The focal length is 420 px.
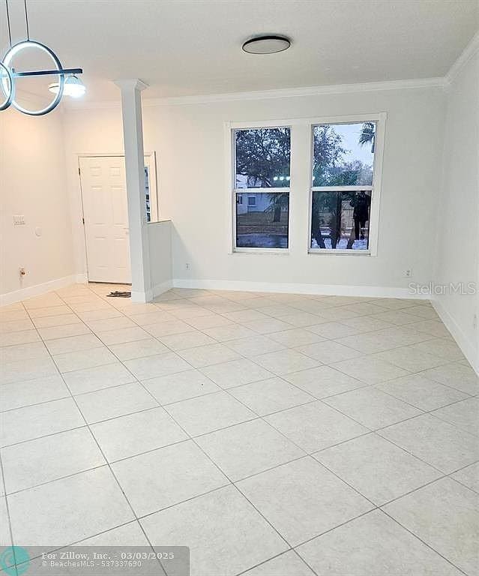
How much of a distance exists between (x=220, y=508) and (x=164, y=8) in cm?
325

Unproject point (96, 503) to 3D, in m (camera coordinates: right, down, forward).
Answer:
(-0.62, 0.94, 1.81)

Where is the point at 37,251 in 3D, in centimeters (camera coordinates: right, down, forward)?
(-281, -51, 577)

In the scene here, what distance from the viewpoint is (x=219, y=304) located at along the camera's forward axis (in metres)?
5.25

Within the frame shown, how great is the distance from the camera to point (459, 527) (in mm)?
1668

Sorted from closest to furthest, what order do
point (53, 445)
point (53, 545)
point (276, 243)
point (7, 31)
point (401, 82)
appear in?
point (53, 545) → point (53, 445) → point (7, 31) → point (401, 82) → point (276, 243)

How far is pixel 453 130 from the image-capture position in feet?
15.0

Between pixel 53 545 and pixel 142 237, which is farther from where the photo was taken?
pixel 142 237

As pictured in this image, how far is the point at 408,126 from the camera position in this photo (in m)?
5.08

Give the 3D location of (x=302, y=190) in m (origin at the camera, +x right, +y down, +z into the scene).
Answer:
(0.84, -1.30, 5.55)

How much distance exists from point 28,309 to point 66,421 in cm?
303

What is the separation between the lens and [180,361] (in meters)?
3.42

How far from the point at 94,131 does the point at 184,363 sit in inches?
172

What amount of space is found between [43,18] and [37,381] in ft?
9.02

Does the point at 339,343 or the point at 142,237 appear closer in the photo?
the point at 339,343

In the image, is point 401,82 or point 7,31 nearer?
point 7,31

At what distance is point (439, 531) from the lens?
165 cm

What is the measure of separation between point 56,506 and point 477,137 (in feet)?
13.4

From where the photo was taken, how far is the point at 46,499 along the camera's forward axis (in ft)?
6.02

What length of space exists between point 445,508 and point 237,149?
5011 mm

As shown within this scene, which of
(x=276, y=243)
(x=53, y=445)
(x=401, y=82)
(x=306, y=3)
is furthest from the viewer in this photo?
(x=276, y=243)

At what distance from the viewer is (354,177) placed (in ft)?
17.8

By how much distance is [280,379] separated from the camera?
10.0ft
